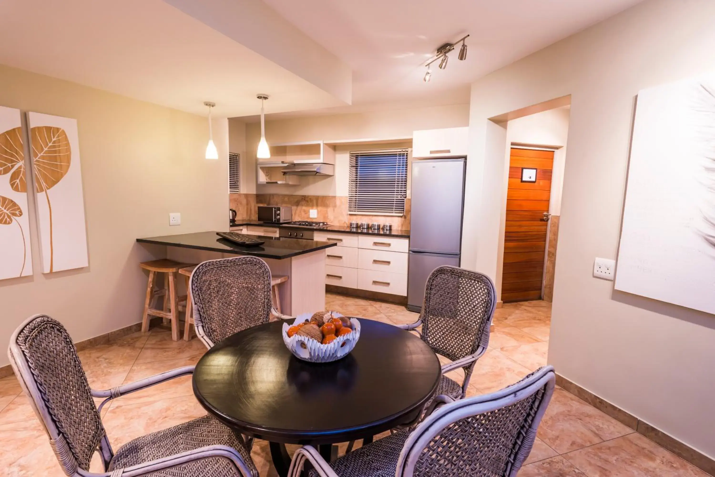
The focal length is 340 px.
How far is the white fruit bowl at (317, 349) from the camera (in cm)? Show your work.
Endpoints: (282, 332), (359, 339)
Real span ≈ 28.4 cm
Apparent span = √((359 − 282)² + (339 − 332)²) = 77 px
Depth = focal length × real span / apparent span = 340 × 28.4 / 77 = 125.4 cm
